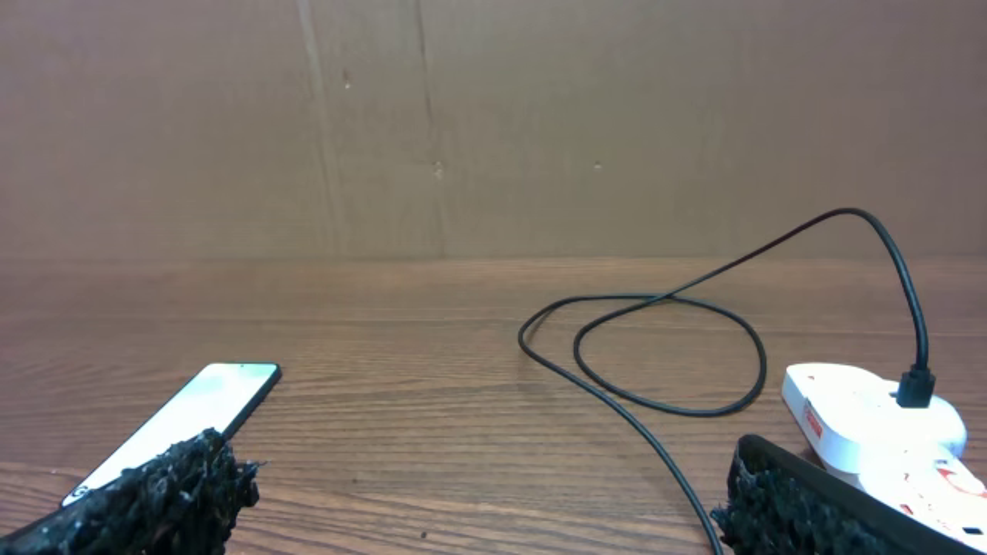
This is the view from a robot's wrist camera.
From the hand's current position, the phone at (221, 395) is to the left.
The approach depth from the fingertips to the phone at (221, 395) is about 26 centimeters.
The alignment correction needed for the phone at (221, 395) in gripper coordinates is 22 centimeters to the left and 19 centimeters down.
